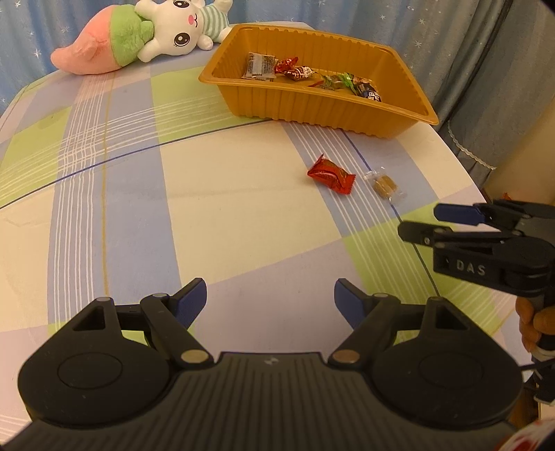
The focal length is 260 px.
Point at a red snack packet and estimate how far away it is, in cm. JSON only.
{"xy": [324, 171], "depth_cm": 24.9}
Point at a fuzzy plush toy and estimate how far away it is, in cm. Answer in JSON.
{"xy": [184, 25], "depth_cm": 33.7}
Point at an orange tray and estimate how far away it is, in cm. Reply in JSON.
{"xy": [286, 99], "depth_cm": 26.1}
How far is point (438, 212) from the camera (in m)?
0.207
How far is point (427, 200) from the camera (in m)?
0.266
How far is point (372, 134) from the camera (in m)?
0.302
